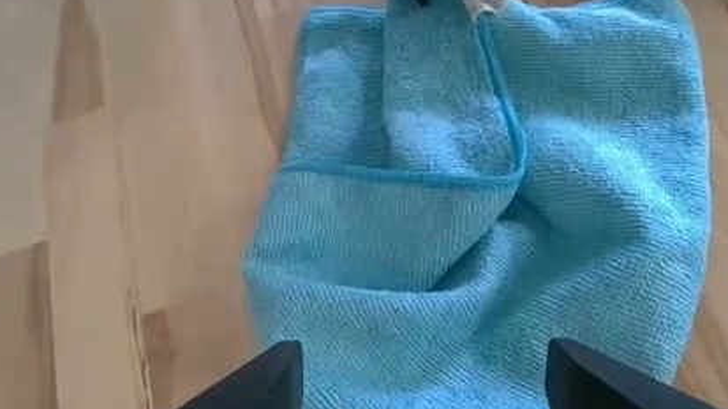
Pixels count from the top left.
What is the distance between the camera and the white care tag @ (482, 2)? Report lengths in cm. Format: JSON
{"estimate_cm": 26.0}
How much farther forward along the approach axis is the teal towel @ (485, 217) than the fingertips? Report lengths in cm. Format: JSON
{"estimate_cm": 12.3}
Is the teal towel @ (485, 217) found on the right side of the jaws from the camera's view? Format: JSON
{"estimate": true}
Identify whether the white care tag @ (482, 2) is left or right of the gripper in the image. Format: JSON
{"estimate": "right"}
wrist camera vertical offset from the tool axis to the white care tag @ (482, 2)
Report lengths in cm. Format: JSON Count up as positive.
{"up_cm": 7.7}
